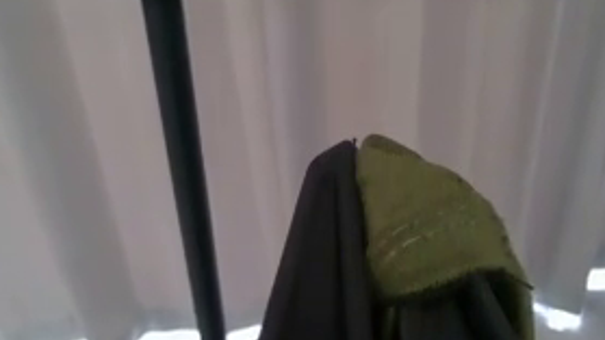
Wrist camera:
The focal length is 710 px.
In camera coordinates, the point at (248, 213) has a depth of 1.28 metres.
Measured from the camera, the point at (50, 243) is 1.19 metres away.
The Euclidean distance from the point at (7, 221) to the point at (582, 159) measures 1.02 metres.
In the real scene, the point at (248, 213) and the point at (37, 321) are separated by 0.48 metres, point to point.
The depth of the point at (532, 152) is 1.26 metres.
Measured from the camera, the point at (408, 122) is 1.18 metres away.
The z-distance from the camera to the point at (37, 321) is 1.37 metres.
